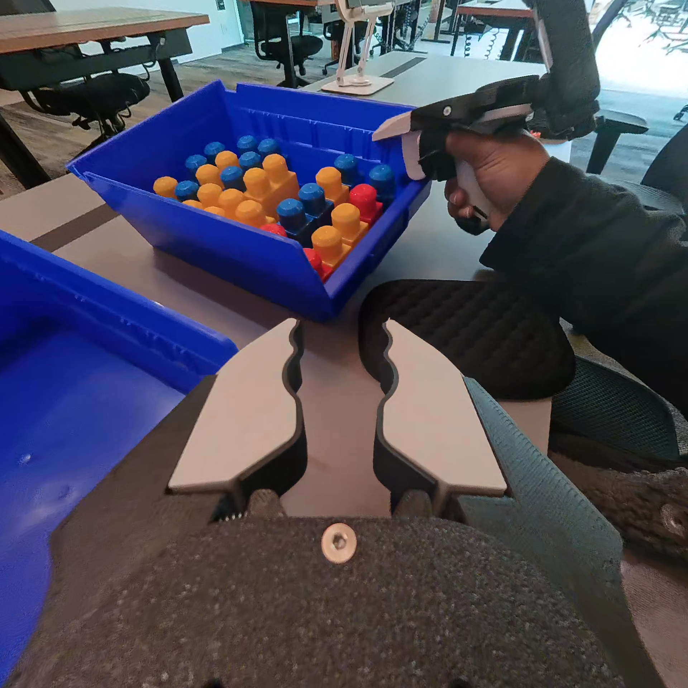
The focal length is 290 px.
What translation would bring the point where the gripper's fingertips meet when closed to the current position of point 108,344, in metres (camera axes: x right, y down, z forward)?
(-0.205, 0.010, 0.109)

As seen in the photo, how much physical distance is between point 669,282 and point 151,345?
37.7cm

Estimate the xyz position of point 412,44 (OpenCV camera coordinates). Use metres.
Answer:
(0.981, -4.306, 4.147)

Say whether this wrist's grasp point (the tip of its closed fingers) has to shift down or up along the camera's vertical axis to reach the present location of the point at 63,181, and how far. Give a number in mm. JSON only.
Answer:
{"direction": "up", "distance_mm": 255}

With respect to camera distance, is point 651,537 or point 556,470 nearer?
point 556,470

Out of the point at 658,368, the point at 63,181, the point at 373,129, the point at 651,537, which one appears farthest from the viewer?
the point at 63,181

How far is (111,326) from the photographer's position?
0.696 feet

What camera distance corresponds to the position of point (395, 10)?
11.929 feet

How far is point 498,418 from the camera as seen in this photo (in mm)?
79

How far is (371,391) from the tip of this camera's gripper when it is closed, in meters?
0.113

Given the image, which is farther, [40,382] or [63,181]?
[63,181]

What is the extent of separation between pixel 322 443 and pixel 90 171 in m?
0.340

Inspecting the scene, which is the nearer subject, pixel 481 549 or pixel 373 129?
pixel 481 549

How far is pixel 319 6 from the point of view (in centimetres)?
230.6

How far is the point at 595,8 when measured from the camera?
2028mm

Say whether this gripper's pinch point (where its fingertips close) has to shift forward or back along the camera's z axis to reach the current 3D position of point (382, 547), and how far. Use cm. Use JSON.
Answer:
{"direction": "back", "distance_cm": 9.5}

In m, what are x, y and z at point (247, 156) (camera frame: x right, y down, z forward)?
(-0.110, -0.215, 0.331)

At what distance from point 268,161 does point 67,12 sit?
2.450 m

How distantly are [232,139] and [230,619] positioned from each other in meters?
0.496

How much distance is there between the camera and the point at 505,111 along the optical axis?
0.228 m

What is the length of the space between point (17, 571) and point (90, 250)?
1.104 feet

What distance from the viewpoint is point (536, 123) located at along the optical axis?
1.803ft

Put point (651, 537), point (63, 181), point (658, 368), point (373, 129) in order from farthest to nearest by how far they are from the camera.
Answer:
point (63, 181)
point (373, 129)
point (658, 368)
point (651, 537)

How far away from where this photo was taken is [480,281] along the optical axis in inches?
12.81

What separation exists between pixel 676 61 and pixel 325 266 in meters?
6.724

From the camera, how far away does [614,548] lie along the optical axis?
116 millimetres

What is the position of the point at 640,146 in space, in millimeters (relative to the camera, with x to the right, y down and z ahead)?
(2600, -1728, 2528)
